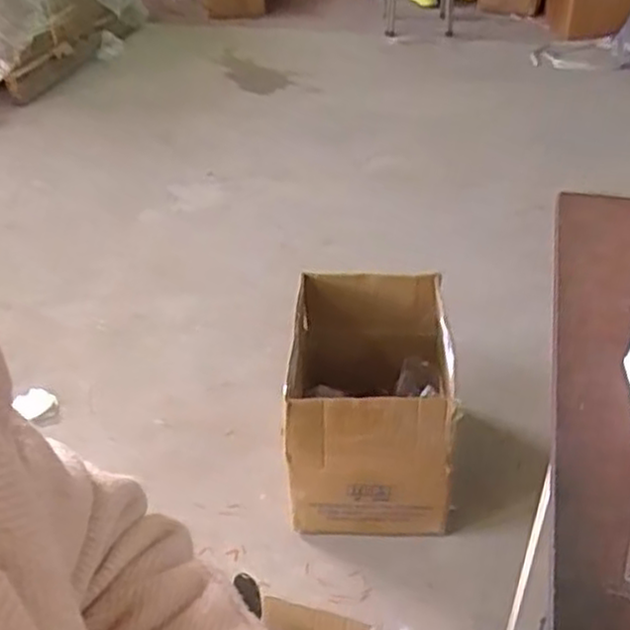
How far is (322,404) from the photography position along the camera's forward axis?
1.15 metres

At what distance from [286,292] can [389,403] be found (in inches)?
30.51

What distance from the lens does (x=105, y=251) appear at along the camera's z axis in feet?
7.26

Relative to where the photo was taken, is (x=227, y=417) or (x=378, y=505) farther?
(x=227, y=417)

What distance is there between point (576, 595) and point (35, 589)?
29.3 cm

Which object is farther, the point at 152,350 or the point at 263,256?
the point at 263,256

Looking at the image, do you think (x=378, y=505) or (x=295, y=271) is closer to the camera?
(x=378, y=505)

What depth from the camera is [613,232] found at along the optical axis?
2.403ft

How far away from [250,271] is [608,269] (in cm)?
138.5

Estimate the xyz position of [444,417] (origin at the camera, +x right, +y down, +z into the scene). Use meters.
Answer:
(0.202, 0.159, 1.149)

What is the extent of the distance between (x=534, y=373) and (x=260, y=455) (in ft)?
2.03

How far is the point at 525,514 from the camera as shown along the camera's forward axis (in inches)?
51.37

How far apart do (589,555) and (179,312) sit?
158.1 centimetres

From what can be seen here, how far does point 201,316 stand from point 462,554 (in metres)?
0.91

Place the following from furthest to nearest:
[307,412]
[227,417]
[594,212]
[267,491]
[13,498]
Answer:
1. [227,417]
2. [267,491]
3. [307,412]
4. [594,212]
5. [13,498]

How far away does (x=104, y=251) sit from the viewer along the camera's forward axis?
221.2cm

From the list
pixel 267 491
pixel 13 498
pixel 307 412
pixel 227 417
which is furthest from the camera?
pixel 227 417

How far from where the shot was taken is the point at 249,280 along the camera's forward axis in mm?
1969

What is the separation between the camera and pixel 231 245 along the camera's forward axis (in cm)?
210.0

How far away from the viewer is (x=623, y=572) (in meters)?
0.41

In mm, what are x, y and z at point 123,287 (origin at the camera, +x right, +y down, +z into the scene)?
(-500, -65, 2055)

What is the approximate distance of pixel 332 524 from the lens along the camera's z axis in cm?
127.6

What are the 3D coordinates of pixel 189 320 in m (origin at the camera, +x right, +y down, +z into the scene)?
(-0.300, 0.018, 1.871)
